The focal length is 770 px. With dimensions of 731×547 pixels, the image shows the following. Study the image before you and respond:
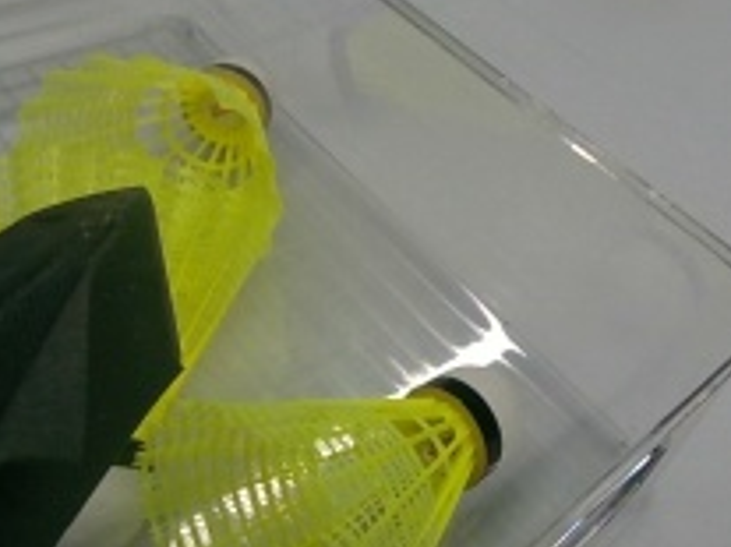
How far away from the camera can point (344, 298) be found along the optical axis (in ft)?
1.123

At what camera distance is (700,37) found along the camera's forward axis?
19.77 inches

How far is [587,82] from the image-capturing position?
1.517ft

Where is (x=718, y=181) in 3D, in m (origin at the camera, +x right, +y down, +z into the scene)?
(0.201, -0.053, 0.410)

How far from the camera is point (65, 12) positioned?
433mm

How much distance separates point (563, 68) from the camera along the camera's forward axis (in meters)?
0.472

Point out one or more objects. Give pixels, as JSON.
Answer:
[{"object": "tray", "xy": [686, 220]}]

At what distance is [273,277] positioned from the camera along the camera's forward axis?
1.128 feet

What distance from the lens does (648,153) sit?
423 mm

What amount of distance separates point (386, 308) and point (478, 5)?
268mm

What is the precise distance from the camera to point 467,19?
0.501 meters

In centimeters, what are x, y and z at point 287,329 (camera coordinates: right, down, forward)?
(-3.0, 2.3, 32.7)

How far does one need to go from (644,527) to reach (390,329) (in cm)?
13.2
